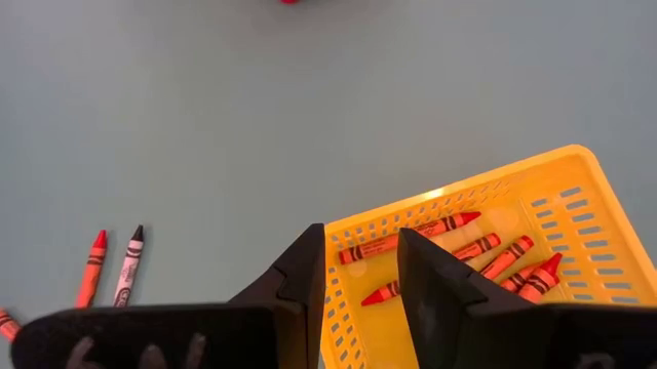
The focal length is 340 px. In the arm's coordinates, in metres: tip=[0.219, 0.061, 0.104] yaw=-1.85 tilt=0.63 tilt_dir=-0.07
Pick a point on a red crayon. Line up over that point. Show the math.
Red crayon: pixel (92, 269)
Going straight down, the gripper lands at: (374, 257)
Offset right in the image: about -0.187 m
Offset up in the image: about -0.007 m
Image right, in the arm's axes = (cos(yaw), sin(yaw)) = (cos(-1.85), sin(-1.85)) = (-0.276, -0.961)
Image up, in the arm's axes = (-sin(yaw), cos(yaw)) = (0.961, -0.276)
Move = offset right * image right + offset up * image up = -0.187 * (-0.276, -0.961) + (-0.007) * (0.961, -0.276) = (0.045, 0.182) m
Target = tip + move = (0.219, 0.061) + (0.045, 0.182) = (0.264, 0.243) m
Distance to move = sqrt(0.045^2 + 0.182^2) = 0.187 m
Lined up to begin with (within 0.02 m)? 0.187 >= 0.02, so no
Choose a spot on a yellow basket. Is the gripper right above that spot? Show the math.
Yellow basket: pixel (575, 179)
Going straight down, the gripper lands at: (374, 257)
Offset right in the image: about 0.103 m
Offset up in the image: about 0.037 m
Image right, in the arm's axes = (cos(yaw), sin(yaw)) = (cos(-1.85), sin(-1.85)) = (-0.276, -0.961)
Image up, in the arm's axes = (-sin(yaw), cos(yaw)) = (0.961, -0.276)
Move = offset right * image right + offset up * image up = 0.103 * (-0.276, -0.961) + 0.037 * (0.961, -0.276) = (0.007, -0.109) m
Target = tip + move = (0.219, 0.061) + (0.007, -0.109) = (0.226, -0.048) m
Distance to move = sqrt(0.007^2 + (-0.109)^2) = 0.109 m
Lined up (within 0.02 m)? 0.109 >= 0.02, so no
